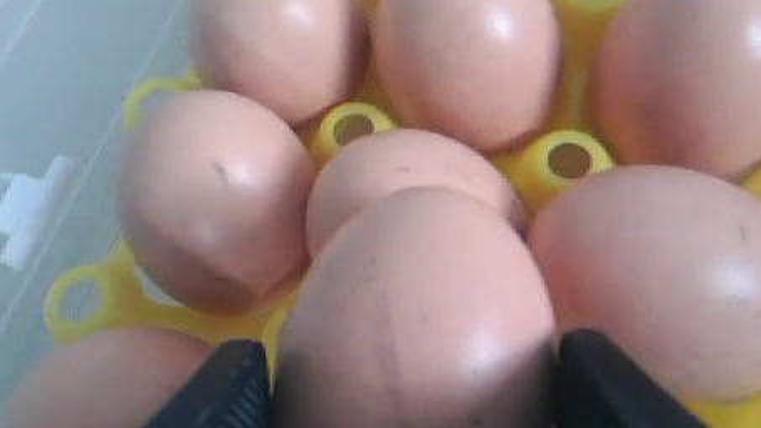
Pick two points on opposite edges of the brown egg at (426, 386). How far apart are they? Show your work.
True size ~ 3.8 cm
Edges: (274, 379), (549, 393)
Size in the image = sqrt((549 - 274)**2 + (393 - 379)**2) = 275 px
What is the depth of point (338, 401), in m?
0.106
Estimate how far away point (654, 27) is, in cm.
16.6
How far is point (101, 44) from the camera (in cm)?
21.7
